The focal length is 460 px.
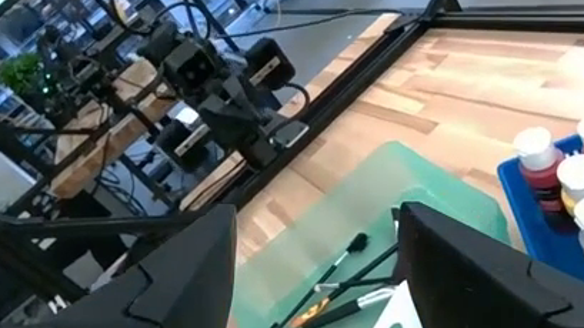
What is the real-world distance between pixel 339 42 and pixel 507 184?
305.5 cm

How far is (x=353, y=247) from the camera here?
536mm

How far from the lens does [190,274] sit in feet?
0.235

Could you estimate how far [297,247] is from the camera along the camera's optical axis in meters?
0.578

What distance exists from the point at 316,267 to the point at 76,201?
4.674 feet

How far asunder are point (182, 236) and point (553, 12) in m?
0.666

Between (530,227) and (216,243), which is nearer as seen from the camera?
(216,243)

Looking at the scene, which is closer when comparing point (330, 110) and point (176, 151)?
point (176, 151)

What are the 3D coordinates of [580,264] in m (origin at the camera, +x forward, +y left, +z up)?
(0.372, -0.228, -0.079)

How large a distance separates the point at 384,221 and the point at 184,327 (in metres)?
0.492

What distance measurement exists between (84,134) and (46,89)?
0.657 meters

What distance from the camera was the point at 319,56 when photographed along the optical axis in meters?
3.372

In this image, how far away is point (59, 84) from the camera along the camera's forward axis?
227.0 cm

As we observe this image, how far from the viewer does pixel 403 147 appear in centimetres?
53.2

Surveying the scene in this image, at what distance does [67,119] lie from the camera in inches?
86.67

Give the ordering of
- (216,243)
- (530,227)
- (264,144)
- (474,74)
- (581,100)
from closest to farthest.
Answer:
(216,243)
(530,227)
(581,100)
(474,74)
(264,144)

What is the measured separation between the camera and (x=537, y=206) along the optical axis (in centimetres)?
40.3

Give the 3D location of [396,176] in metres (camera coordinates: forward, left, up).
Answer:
(0.555, -0.123, -0.014)

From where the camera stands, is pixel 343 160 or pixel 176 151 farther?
pixel 343 160

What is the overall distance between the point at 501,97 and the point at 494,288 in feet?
1.838

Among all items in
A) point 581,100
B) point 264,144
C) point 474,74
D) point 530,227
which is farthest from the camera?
point 264,144

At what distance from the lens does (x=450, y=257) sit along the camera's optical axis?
8.8 cm

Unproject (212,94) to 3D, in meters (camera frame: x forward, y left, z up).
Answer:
(0.556, 0.096, 0.083)
